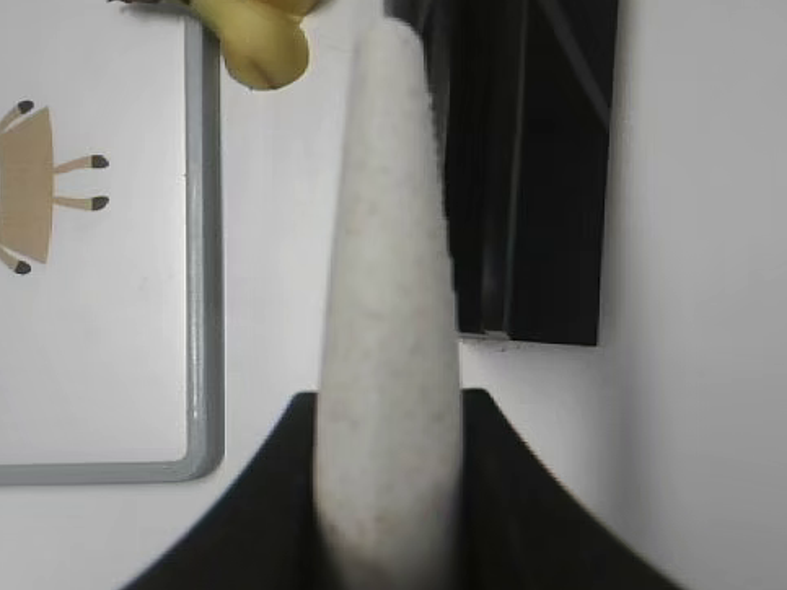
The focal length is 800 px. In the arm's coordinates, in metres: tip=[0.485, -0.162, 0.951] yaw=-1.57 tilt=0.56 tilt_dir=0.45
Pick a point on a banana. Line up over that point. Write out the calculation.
Banana: at (264, 48)
Going straight down, the gripper lands at: (509, 388)
Error right in the picture: about -0.089 m
Error up in the picture: about 0.128 m
Picture right, in the arm's axes = (cos(yaw), sin(yaw)) = (cos(-1.57), sin(-1.57)) = (0.001, -1.000)
Picture up, in the arm's axes = (-sin(yaw), cos(yaw)) = (1.000, 0.001)
Move = error right * picture right + error up * picture up = -0.089 * (0.001, -1.000) + 0.128 * (1.000, 0.001) = (0.128, 0.089) m
Goal = tip + move = (0.485, -0.162) + (0.128, 0.089) = (0.613, -0.073) m
Length of the move = sqrt(0.128^2 + 0.089^2) = 0.156 m
Lined up already (within 0.02 m)? 0.156 >= 0.02, so no
